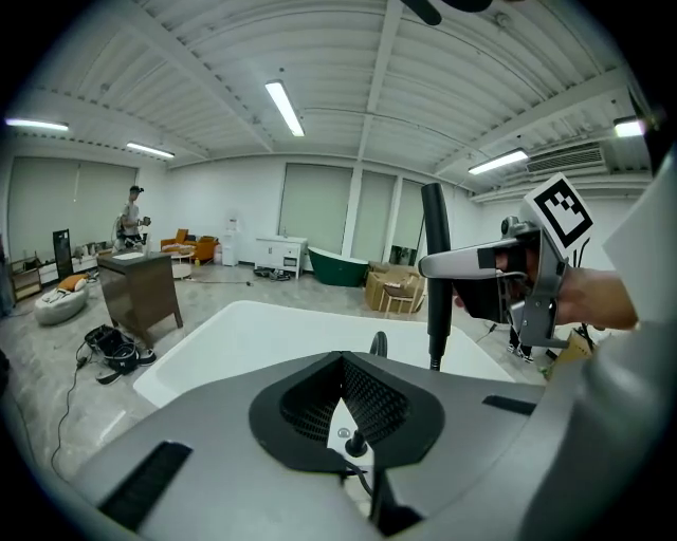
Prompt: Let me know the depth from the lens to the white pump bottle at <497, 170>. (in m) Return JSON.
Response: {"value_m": null}

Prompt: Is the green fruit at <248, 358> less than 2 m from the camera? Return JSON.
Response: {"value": null}

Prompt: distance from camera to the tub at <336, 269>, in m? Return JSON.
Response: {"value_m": 2.96}

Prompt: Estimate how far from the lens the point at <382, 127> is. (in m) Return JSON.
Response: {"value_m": 1.93}

